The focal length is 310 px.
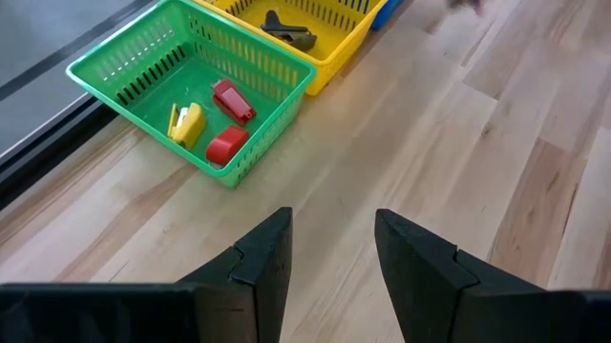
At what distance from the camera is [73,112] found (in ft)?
0.822

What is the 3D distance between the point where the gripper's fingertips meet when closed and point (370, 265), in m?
0.129

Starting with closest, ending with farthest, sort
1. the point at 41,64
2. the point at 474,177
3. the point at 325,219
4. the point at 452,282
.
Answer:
1. the point at 452,282
2. the point at 325,219
3. the point at 474,177
4. the point at 41,64

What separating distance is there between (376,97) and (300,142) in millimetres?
89

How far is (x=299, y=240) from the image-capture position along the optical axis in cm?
23.0

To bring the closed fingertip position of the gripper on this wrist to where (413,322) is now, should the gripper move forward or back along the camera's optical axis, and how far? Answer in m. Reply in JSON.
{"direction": "back", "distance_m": 0.032}

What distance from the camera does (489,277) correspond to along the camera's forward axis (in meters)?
0.061

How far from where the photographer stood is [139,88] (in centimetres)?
27.3

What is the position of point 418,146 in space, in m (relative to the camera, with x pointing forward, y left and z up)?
(0.272, -0.097, 0.025)

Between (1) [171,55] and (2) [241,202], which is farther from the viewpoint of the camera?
(1) [171,55]

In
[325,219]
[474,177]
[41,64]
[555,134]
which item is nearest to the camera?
[325,219]

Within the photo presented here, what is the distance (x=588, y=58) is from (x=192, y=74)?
1.359ft

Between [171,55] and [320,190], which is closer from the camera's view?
[320,190]

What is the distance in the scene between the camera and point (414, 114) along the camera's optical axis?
28.7cm

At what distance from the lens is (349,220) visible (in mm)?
239

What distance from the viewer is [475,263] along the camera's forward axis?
2.65 inches

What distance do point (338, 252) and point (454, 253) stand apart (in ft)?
0.530

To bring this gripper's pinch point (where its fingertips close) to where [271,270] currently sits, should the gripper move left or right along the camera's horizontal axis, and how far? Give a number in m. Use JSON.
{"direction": "left", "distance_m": 0.019}

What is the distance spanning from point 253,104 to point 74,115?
0.478 feet

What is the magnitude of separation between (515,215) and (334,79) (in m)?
0.197

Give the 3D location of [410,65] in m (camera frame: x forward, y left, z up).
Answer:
(0.316, -0.106, 0.112)

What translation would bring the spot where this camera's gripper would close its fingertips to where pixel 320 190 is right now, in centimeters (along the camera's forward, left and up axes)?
(14.0, 0.0, 0.6)

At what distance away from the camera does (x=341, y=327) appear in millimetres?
205

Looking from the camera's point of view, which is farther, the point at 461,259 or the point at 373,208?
the point at 373,208

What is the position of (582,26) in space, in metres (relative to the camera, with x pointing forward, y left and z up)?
(0.352, -0.316, 0.171)

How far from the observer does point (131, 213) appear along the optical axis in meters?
0.235
